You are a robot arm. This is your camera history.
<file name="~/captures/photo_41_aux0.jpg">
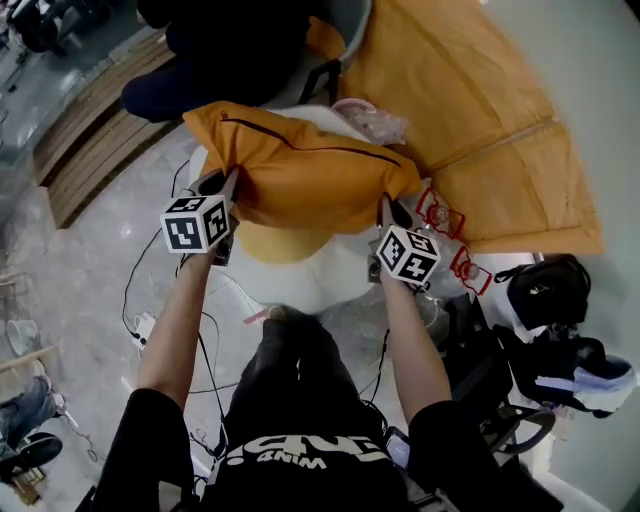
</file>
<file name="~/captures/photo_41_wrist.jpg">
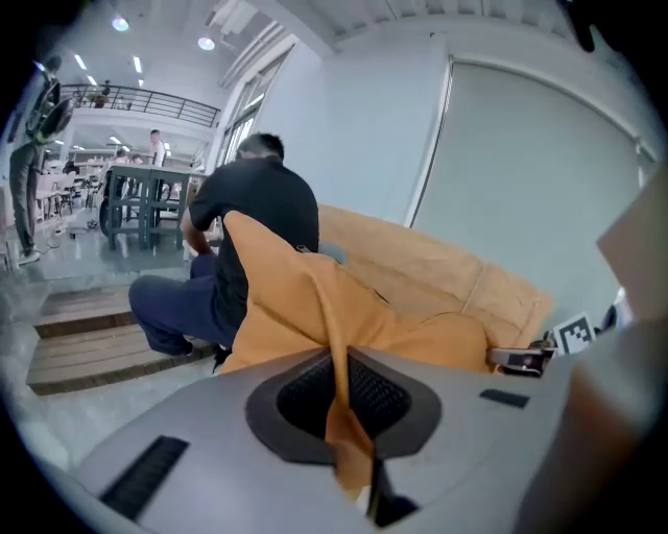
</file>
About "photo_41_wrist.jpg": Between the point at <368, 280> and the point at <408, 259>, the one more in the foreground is the point at <408, 259>.
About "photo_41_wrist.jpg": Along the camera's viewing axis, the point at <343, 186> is 94.1 cm out.
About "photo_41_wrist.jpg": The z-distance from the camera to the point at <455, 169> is 69.9 cm.
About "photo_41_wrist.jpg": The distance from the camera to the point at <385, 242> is 77.3 cm.
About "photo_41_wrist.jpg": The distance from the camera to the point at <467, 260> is 57.3 cm.
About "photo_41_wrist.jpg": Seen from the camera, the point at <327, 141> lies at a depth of 98.5 cm.
